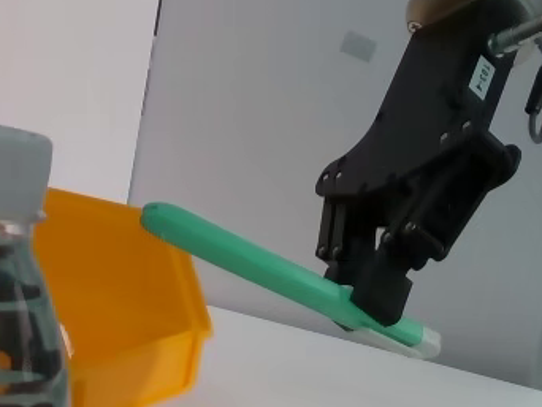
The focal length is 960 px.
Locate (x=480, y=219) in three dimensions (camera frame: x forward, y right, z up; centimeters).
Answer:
(84.6, 18.3, -1.4)

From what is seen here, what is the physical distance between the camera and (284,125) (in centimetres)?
87.6

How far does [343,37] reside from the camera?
2.813ft

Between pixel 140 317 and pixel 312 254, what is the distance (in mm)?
339

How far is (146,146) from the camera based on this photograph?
91.3cm

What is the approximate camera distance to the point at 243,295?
35.44 inches

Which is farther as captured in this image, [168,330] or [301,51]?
[301,51]

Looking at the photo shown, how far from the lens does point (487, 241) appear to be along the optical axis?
0.845 m

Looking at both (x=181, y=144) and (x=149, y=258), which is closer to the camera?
(x=149, y=258)

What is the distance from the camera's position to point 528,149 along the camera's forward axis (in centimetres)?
83.2

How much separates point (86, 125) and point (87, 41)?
72 mm

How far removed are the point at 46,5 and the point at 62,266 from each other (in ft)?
0.831

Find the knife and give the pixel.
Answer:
(268, 276)

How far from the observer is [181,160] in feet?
2.968

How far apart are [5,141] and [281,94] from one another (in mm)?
678

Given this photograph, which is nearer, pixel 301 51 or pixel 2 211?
pixel 2 211

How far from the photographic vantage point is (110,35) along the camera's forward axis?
0.831 metres

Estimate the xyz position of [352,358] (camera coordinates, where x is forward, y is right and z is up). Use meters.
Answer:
(0.801, 0.068, -0.129)
